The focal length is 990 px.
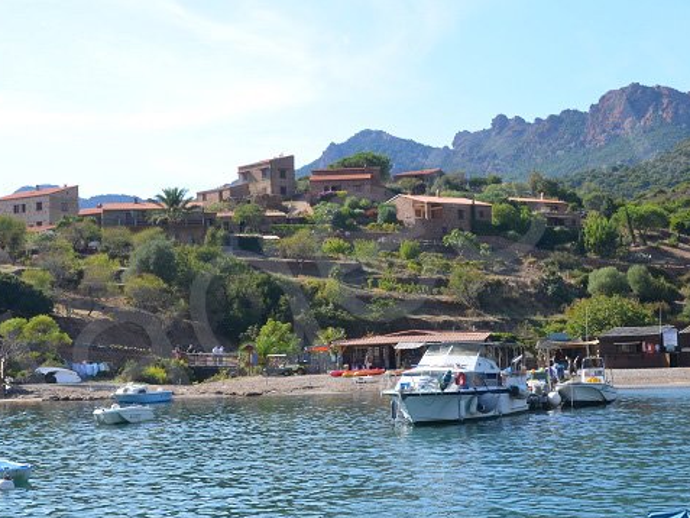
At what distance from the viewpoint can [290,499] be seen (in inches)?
1122

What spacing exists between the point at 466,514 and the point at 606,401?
113 feet

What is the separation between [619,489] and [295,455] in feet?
46.4

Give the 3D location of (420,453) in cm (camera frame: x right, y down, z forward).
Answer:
(289, 748, 3809)

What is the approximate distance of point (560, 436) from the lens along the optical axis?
139 feet

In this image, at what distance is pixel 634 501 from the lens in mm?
25991

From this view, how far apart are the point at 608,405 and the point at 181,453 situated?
28.0 metres

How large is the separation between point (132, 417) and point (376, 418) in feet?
45.4

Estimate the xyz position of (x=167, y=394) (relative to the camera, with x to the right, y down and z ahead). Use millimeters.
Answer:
(-11917, 9064, 66431)

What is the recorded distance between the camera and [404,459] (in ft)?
120

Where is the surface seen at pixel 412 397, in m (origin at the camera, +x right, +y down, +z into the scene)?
(3.19, 6.48, 46.47)

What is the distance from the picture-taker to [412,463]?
35312mm

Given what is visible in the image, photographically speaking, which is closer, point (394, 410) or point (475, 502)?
point (475, 502)

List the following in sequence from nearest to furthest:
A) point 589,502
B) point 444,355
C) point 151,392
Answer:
point 589,502
point 444,355
point 151,392

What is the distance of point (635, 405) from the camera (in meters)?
56.1

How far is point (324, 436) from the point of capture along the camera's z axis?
43973 mm

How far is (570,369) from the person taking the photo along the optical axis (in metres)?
74.2

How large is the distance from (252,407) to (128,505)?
33.7 metres

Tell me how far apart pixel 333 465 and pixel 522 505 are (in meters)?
10.1

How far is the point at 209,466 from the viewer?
35858mm

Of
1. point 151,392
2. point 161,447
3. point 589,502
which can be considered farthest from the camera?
point 151,392

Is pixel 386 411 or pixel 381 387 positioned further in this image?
pixel 381 387

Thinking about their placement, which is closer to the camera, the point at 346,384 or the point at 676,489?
the point at 676,489
